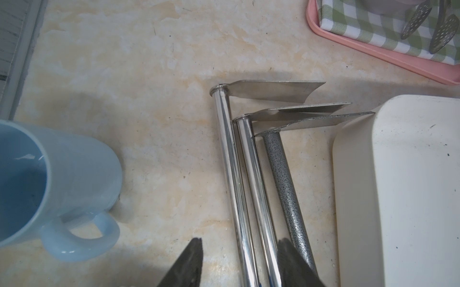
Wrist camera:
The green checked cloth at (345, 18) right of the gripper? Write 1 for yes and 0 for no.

1

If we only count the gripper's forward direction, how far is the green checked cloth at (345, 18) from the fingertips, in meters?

0.252 meters

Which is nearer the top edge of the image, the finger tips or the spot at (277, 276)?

the finger tips

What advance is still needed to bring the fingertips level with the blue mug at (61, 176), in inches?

1.6 inches

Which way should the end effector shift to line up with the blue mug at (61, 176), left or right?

left

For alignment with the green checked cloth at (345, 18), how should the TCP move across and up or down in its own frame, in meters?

right: 0.178 meters and up: 0.146 meters

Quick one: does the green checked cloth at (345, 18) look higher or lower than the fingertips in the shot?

higher

